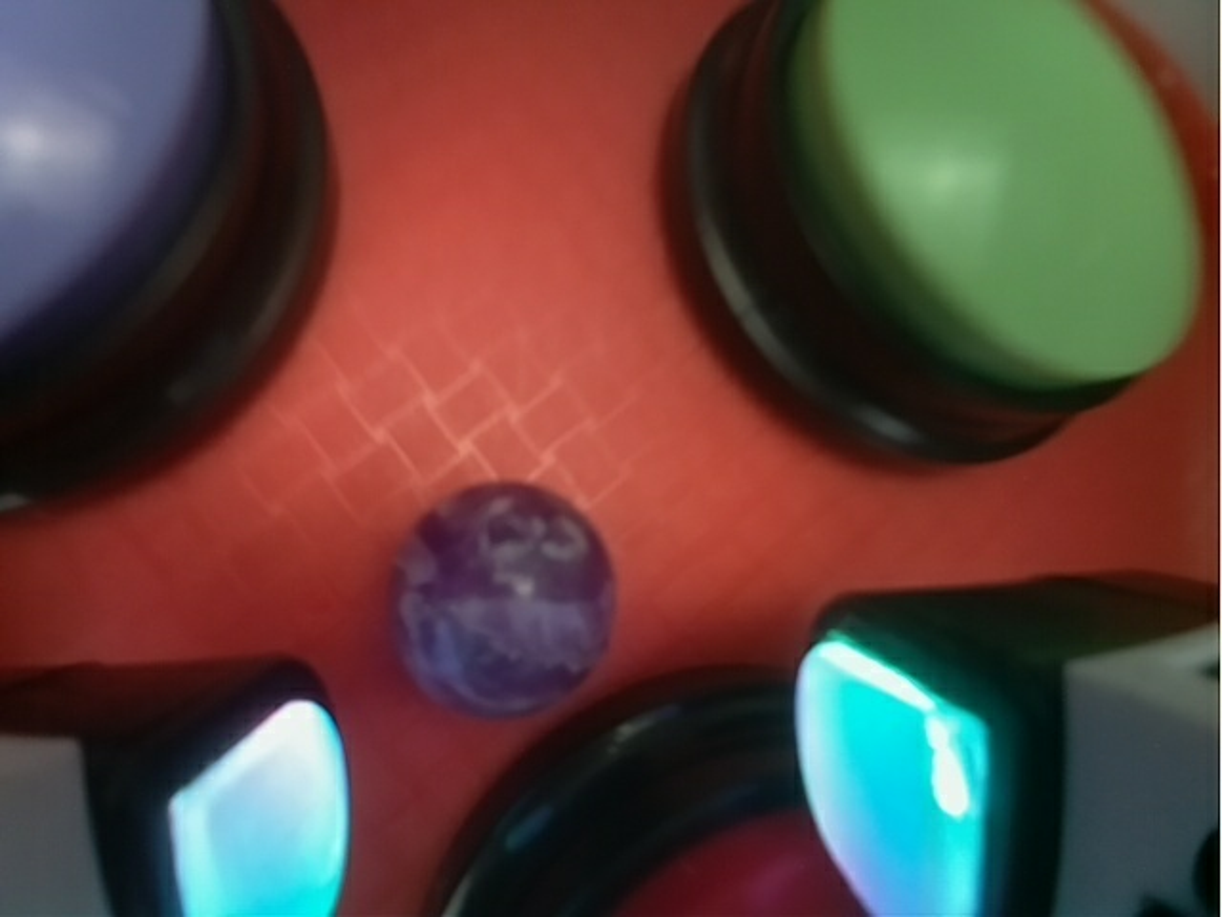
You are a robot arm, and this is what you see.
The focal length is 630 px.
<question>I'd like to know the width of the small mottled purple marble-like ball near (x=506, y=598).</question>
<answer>~2.3 centimeters</answer>
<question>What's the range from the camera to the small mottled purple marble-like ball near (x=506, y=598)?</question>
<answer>~6.2 centimeters</answer>
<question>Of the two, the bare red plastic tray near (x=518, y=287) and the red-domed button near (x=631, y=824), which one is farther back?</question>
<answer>the bare red plastic tray</answer>
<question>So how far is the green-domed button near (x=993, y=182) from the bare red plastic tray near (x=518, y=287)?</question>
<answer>~6.2 centimeters</answer>
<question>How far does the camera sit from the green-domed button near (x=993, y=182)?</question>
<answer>~7.3 centimeters</answer>
